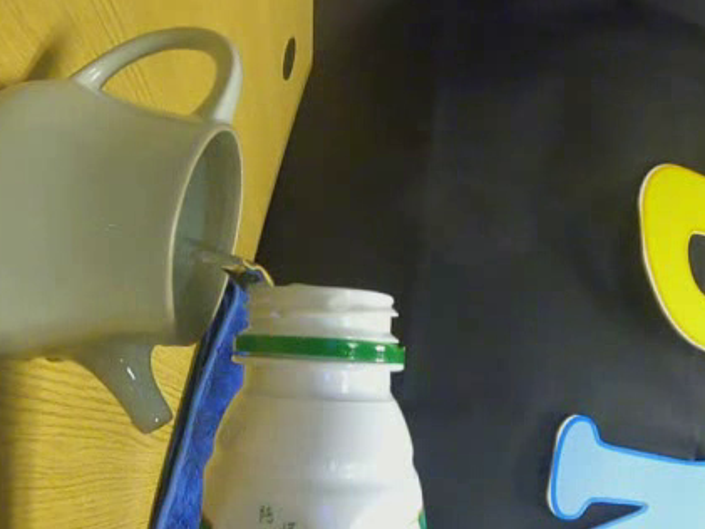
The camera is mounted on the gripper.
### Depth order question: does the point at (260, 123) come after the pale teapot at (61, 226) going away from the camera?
yes

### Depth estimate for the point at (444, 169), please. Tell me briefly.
The range from the camera to the point at (444, 169) is 64.6 centimetres.

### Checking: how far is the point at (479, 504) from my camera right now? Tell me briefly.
The z-distance from the camera to the point at (479, 504) is 45.0 centimetres.

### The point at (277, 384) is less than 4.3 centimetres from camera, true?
no

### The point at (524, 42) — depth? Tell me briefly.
Measured from the camera, the point at (524, 42) is 72.0 centimetres away.

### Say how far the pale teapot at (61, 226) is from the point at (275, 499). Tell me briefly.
The straight-line distance between the pale teapot at (61, 226) and the point at (275, 499) is 7.2 centimetres.

